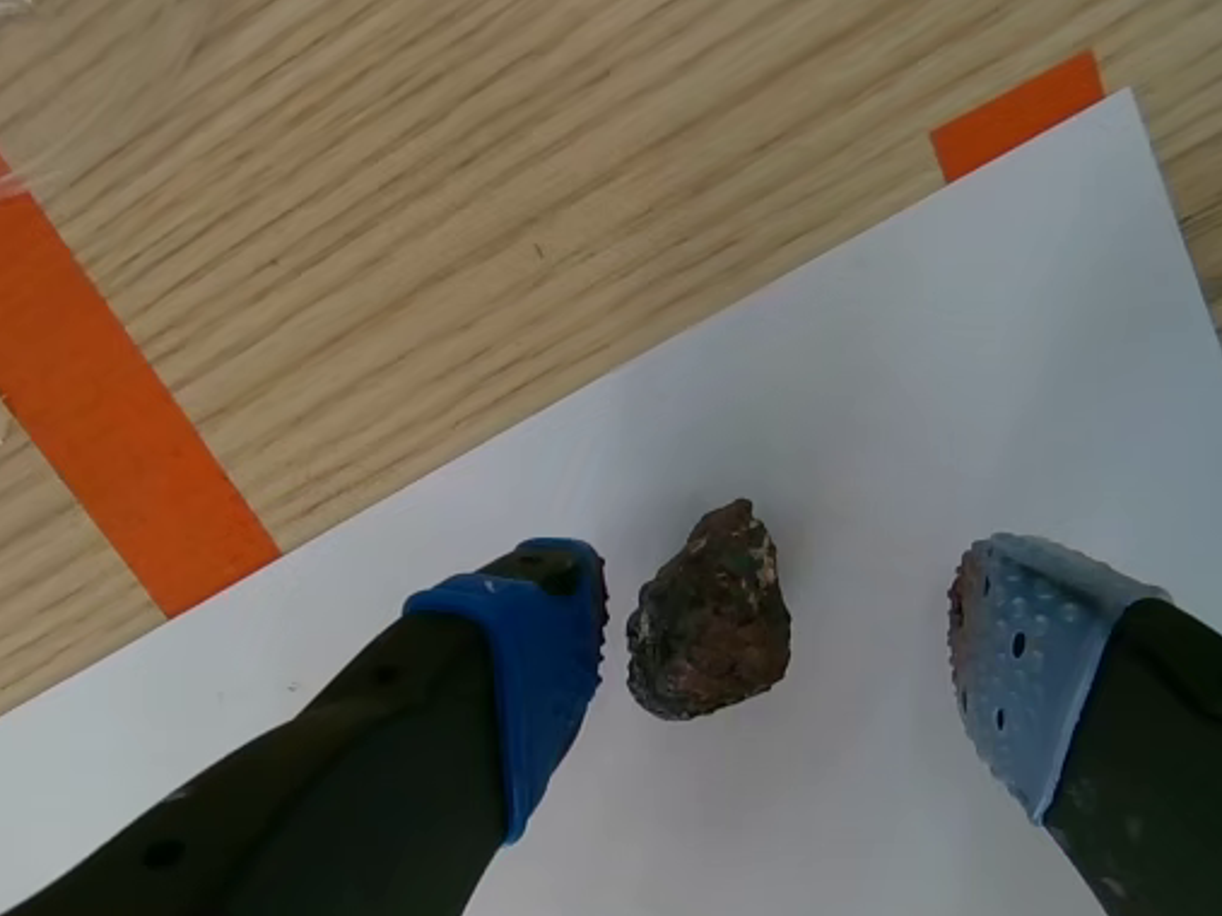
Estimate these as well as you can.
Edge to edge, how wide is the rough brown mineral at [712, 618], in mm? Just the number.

20

